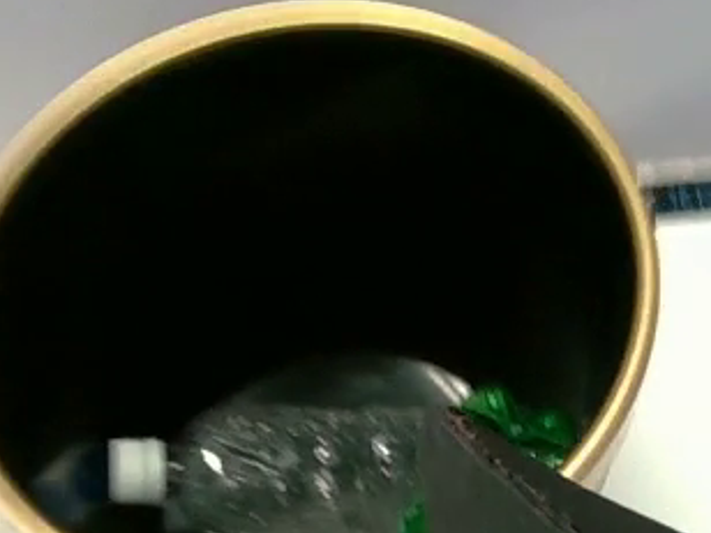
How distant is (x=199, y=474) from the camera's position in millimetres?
442

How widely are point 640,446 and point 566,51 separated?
226 mm

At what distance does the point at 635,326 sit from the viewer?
0.257 m

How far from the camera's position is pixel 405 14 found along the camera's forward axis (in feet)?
1.114

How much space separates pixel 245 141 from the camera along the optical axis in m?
0.375

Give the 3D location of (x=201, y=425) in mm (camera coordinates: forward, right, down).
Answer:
(463, -80, 83)

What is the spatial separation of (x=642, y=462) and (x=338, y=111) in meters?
0.272

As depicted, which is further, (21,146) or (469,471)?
(21,146)

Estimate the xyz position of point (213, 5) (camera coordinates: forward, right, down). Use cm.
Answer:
(49.7, -7.8, -14.2)

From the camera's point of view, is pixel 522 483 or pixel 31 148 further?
pixel 31 148

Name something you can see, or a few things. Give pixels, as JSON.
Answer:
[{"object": "clear bottle", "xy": [292, 467]}]

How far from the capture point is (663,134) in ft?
1.997

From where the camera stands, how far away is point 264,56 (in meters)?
0.349

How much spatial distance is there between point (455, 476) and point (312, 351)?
40.2cm

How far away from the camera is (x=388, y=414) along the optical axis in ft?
1.521

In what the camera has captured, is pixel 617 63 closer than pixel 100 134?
No

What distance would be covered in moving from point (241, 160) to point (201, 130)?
0.024 metres

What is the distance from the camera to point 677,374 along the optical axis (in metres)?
0.540
